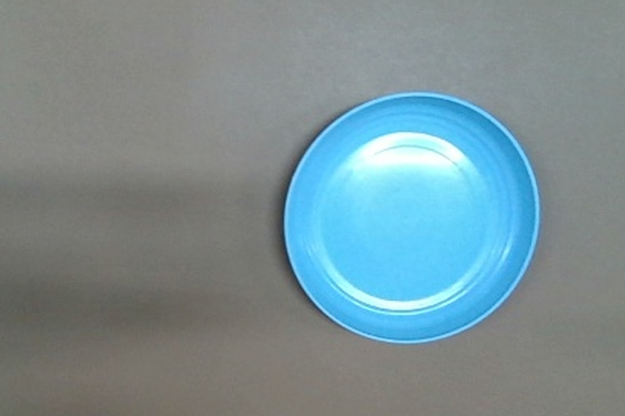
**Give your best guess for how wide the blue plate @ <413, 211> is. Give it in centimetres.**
~19.7 cm

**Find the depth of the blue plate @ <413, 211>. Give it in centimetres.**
~48.1 cm

